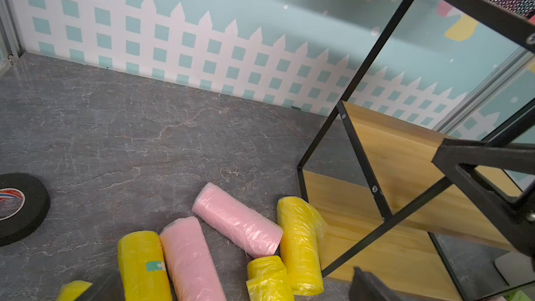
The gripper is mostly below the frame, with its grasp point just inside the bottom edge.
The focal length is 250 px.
<question>Looking at this photo, what's the depth of the pink roll near (243, 225), in meters?</question>
<answer>0.352 metres, roughly.</answer>
<question>Is the pink roll near (243, 225) located on the left relative to the gripper in this image?</question>
<answer>no</answer>
<question>Is the glossy yellow roll near (301, 222) at a distance of less than 0.7 metres from the tips of the gripper fingers?</question>
<answer>yes</answer>
